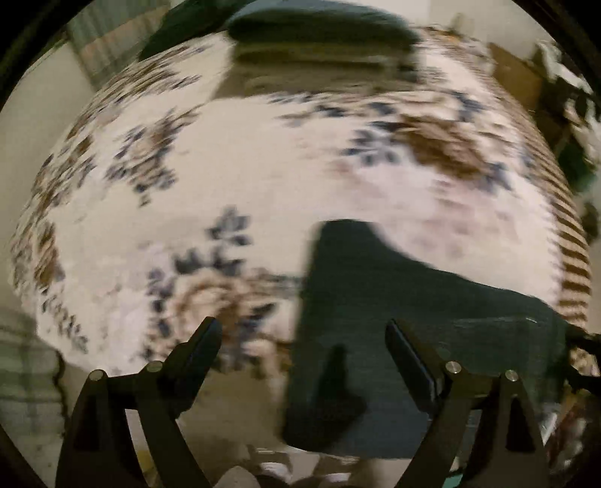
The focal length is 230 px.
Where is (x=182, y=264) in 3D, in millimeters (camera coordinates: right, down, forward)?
(-127, 10, 225)

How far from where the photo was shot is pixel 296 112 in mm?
293

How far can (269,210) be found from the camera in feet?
0.80

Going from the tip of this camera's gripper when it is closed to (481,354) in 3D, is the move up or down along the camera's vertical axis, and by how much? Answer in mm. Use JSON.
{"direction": "down", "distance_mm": 57}

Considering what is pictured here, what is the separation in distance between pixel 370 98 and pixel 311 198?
0.753 feet

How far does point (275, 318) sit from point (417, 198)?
0.20 metres

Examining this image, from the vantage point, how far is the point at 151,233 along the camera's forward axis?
0.24 m

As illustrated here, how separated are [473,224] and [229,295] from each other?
286 mm

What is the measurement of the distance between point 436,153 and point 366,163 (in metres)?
0.11

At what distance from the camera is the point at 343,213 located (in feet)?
0.78

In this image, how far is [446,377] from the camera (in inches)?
2.49

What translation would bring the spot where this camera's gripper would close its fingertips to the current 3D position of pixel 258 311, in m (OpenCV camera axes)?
(-0.038, 0.017, 0.074)

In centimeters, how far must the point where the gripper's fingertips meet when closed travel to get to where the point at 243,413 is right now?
12.4

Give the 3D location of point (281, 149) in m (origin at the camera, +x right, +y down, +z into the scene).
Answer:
(-0.024, -0.132, 0.269)

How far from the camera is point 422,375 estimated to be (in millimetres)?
70

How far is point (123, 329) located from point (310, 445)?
23.0 centimetres

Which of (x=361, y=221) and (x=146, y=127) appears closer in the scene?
(x=361, y=221)

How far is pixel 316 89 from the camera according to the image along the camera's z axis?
0.32 meters

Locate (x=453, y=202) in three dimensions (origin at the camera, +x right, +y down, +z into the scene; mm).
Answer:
(185, -63, 229)

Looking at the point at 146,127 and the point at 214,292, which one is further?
the point at 146,127

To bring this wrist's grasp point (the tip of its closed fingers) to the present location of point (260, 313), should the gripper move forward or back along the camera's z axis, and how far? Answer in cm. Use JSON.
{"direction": "forward", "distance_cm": 7.4}

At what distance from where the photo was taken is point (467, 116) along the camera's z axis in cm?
28.0

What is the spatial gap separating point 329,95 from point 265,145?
15.2 cm

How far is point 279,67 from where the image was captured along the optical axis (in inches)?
11.40
